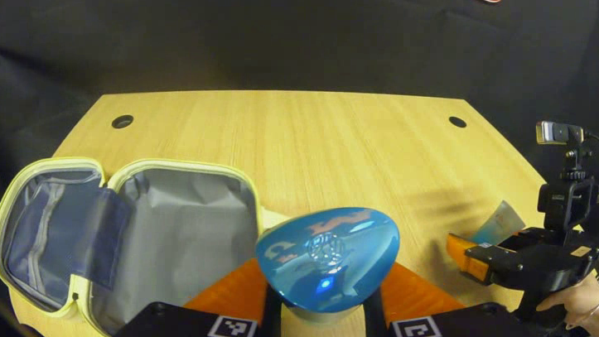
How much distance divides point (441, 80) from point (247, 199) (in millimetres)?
665

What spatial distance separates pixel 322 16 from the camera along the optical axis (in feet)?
1.57

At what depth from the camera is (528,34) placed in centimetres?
48.6

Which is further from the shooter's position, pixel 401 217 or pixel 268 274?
pixel 401 217

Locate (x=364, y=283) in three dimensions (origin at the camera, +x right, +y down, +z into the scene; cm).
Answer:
(2.4, 5.2, 9.3)

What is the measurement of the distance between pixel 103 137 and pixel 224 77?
33.6cm

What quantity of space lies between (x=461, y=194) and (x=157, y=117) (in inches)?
26.25

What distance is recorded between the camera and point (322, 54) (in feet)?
1.87

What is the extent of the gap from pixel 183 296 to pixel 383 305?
0.27 m

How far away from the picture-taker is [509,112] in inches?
30.25

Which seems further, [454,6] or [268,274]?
[454,6]

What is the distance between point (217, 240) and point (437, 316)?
0.31 meters

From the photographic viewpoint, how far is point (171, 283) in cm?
27.7

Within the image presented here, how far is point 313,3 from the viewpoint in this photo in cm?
45.0

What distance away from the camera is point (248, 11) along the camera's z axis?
0.45 m

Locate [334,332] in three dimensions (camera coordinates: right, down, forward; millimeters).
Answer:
(35, 225, 259)

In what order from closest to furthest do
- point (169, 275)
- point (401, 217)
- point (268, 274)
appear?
1. point (268, 274)
2. point (169, 275)
3. point (401, 217)

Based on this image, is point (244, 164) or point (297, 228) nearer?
point (297, 228)

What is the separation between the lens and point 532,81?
641 millimetres

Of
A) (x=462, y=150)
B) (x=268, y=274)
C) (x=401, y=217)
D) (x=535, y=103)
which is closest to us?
(x=268, y=274)

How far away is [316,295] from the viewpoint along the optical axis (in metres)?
0.09

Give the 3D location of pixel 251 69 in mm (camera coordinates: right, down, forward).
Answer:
(-119, -263, 584)

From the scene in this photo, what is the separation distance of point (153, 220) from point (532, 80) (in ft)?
3.88
